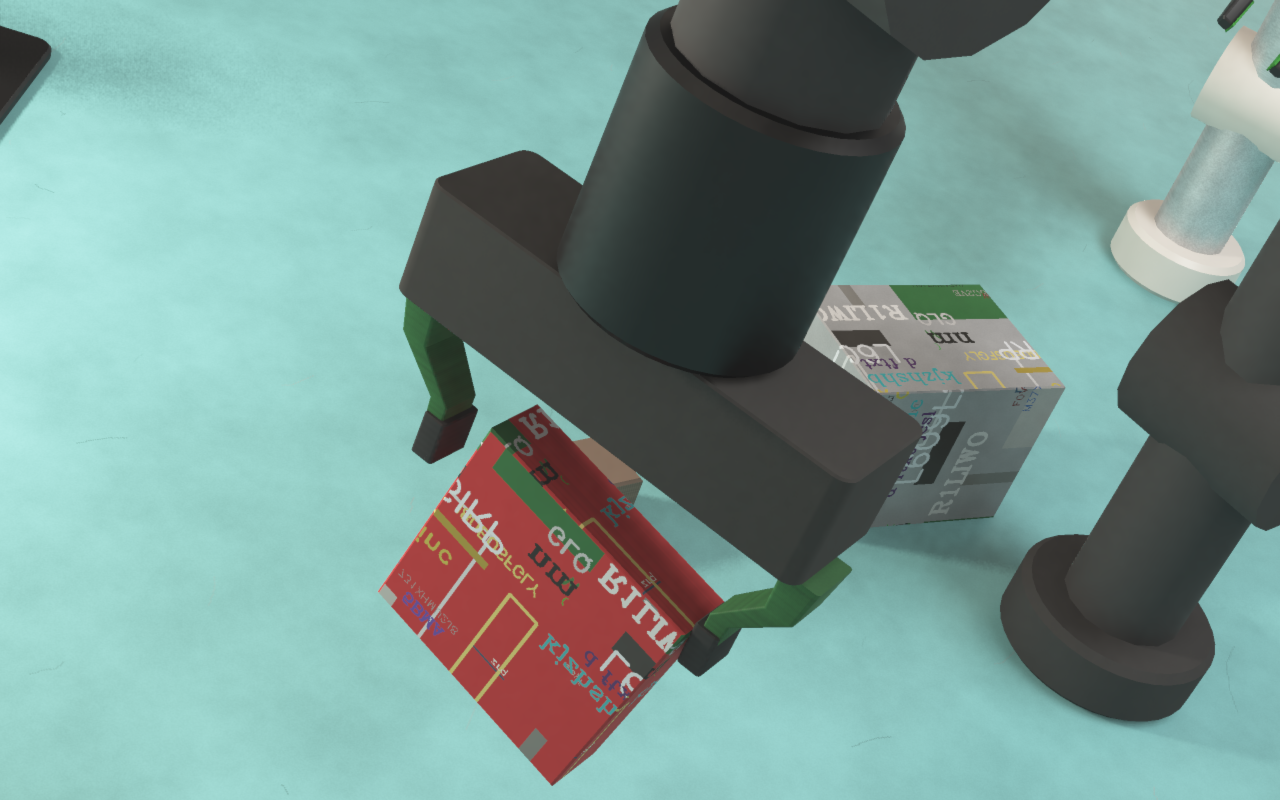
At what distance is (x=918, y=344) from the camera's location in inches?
38.85

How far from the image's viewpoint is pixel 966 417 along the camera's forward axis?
98.2 cm

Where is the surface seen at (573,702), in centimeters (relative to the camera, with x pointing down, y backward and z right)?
(9.5, -59.5, -2.1)

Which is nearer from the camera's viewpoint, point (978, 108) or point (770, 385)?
point (770, 385)

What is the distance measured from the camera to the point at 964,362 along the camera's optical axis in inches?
38.85

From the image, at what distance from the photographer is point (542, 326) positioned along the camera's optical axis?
540 mm

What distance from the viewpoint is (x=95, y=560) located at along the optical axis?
82.6cm

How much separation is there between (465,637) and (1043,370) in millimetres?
486

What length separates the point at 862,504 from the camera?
0.52 m

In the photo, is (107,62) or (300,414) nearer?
(300,414)

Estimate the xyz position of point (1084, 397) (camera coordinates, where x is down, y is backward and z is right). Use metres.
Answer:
(-0.002, -1.187, 0.280)

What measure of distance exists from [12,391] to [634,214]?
49.8 centimetres

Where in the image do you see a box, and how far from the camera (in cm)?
(546, 593), 58.7 cm

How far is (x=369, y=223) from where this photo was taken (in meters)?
1.09

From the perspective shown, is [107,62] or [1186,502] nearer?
[1186,502]

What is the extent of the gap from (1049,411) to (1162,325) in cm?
13.5

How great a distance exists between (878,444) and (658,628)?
0.10 meters

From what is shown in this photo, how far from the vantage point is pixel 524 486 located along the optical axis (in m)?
0.58
